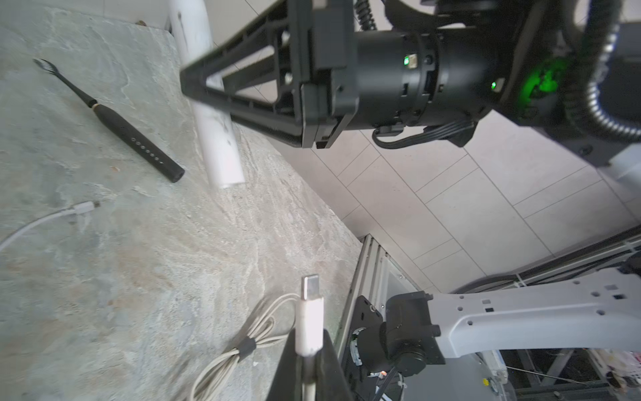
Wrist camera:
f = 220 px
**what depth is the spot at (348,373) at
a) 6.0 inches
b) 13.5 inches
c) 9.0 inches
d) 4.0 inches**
b

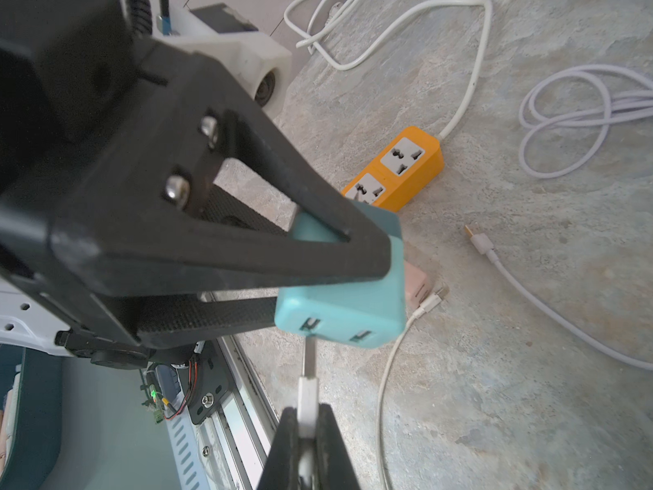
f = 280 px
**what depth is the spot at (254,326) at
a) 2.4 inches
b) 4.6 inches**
b

